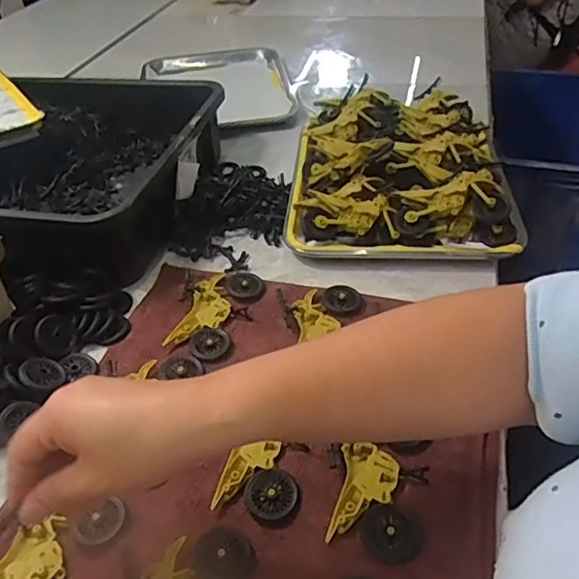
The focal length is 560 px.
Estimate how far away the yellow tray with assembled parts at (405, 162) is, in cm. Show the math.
Edges: (283, 231), (526, 233)
Actual size ~ 30.5 cm
Apparent size = sqrt((526 - 283)**2 + (233 - 231)**2) = 243 px
Depth = focal length * actual size / apparent size = 560 * 30.5 / 243 = 70.3 cm
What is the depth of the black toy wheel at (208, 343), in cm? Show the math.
Edges: (188, 345), (232, 345)
Actual size ~ 4.0 cm
Apparent size = 232 - 188 = 44 px
Depth = focal length * actual size / apparent size = 560 * 4.0 / 44 = 50.9 cm
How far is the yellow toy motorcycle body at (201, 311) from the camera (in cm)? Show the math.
Edges: (222, 272), (181, 343)
Actual size ~ 8.1 cm
Apparent size = sqrt((222 - 181)**2 + (343 - 272)**2) = 82 px
Depth = focal length * actual size / apparent size = 560 * 8.1 / 82 = 55.3 cm
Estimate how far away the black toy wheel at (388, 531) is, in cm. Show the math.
Edges: (359, 535), (424, 535)
Actual size ~ 4.3 cm
Apparent size = 424 - 359 = 65 px
Depth = focal length * actual size / apparent size = 560 * 4.3 / 65 = 37.0 cm
